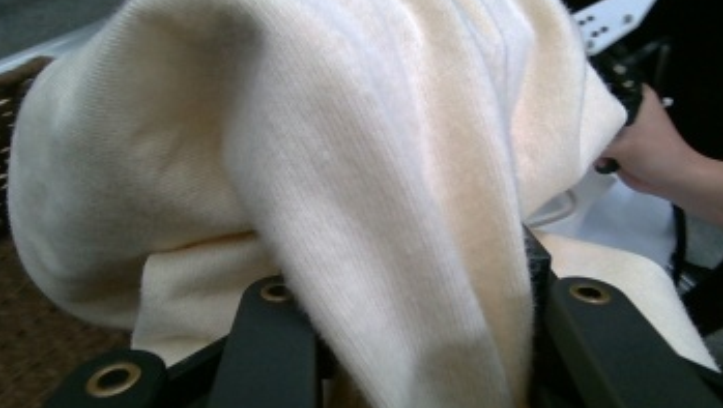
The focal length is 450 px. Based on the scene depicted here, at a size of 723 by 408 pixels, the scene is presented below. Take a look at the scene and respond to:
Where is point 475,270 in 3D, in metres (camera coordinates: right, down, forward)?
(0.020, 0.011, 0.077)

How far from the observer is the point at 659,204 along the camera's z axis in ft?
1.840

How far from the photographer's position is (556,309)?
0.073 meters

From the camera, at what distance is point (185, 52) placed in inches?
3.07

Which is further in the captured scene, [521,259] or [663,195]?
[663,195]

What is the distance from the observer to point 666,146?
411 mm

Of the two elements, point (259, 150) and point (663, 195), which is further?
point (663, 195)

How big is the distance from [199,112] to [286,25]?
0.027m

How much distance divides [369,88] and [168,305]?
0.215ft

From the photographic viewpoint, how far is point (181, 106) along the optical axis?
0.275ft

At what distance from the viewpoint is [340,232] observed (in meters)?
0.070

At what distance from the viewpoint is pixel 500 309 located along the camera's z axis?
0.251 feet

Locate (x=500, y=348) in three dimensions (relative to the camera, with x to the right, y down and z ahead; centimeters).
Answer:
(2.4, 2.5, 7.7)

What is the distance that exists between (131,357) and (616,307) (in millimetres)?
75

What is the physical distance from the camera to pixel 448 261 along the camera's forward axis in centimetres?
7.1

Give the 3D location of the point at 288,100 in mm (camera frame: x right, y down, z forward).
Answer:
(-11, -16, 68)

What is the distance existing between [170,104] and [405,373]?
6.4 cm

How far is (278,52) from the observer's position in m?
0.068

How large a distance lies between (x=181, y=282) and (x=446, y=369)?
59mm

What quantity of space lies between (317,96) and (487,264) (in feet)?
0.130
